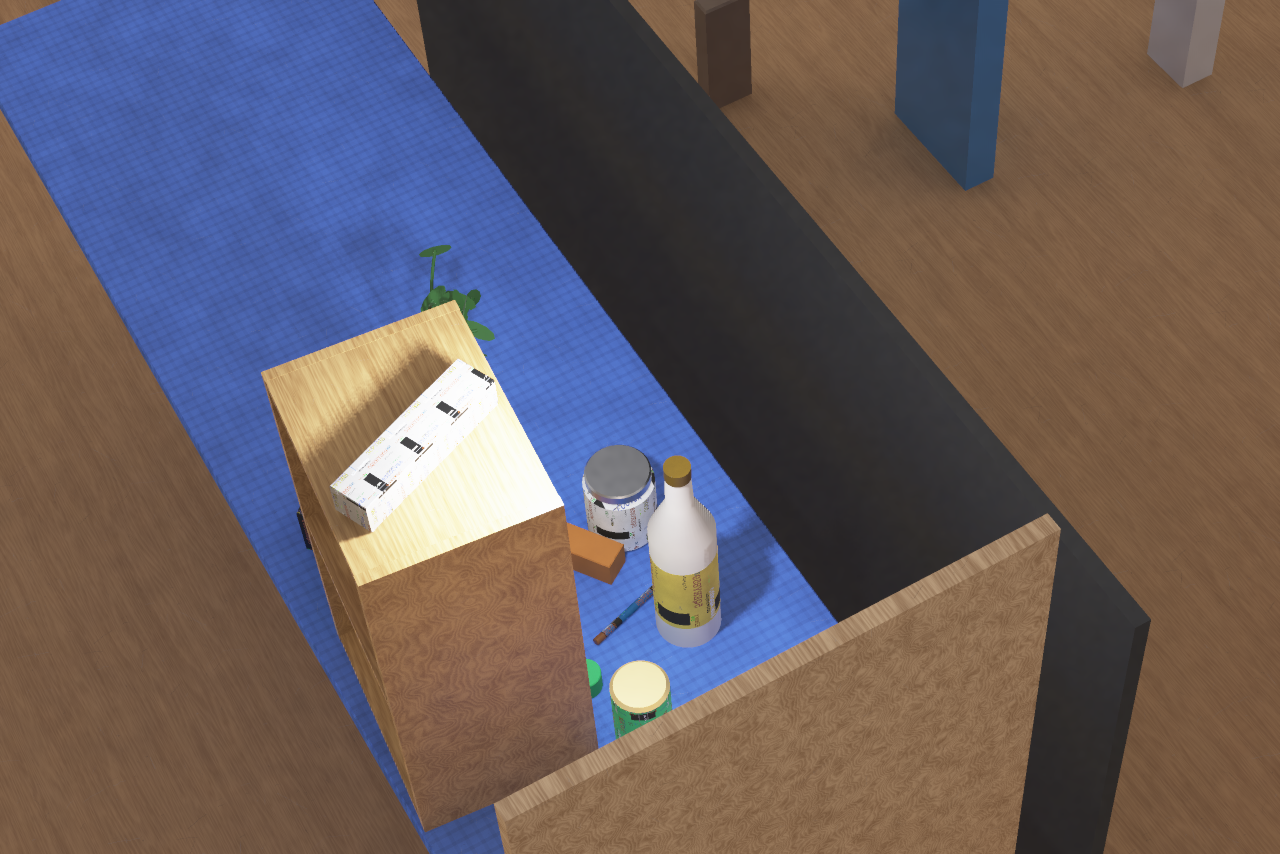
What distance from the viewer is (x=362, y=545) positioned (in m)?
2.307

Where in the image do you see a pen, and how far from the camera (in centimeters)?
(623,616), 281.3 centimeters

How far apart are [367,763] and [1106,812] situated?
138.6cm

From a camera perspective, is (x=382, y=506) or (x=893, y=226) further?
(x=893, y=226)

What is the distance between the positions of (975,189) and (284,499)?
1.884 metres

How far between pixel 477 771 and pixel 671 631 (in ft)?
0.973

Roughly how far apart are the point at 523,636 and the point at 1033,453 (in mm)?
1791

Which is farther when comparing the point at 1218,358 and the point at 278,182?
the point at 1218,358

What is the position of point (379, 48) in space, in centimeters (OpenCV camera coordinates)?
(-36.7, -53.3, 342.0)

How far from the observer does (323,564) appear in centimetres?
270.0

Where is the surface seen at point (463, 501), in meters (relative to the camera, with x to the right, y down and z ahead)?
(-0.170, 0.072, 2.331)

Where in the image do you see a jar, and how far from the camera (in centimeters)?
(619, 494), 279.4 centimeters

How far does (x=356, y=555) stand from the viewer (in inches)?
90.56

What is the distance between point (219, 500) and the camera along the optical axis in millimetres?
4103

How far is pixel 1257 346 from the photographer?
13.699 ft

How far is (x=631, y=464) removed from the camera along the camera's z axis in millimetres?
2819

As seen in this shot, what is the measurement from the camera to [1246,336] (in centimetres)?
419.0

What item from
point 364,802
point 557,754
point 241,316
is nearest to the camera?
point 557,754

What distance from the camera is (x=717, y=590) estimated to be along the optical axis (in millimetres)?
2744
